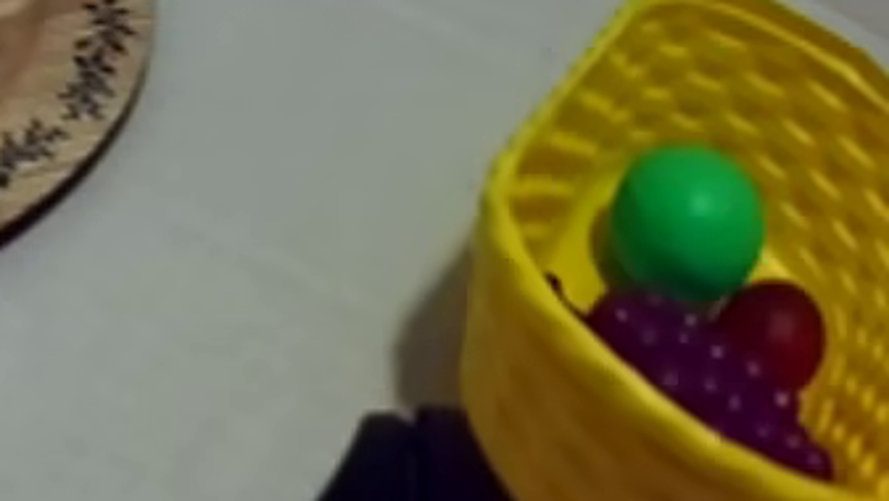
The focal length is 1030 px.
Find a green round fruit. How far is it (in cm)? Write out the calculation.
Location: (681, 225)
Opposite edges: (613, 203), (764, 243)
Span in the image = √((764 - 613)² + (243 - 203)²) = 156 px
Real span ≈ 6.1 cm
Distance from the camera = focal length × real span / span in the image = 1030 × 6.1 / 156 = 40.3 cm
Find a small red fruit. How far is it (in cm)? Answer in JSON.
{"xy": [771, 333], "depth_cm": 36.5}
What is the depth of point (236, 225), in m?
0.367
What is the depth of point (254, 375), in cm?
33.3
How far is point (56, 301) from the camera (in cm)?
32.3
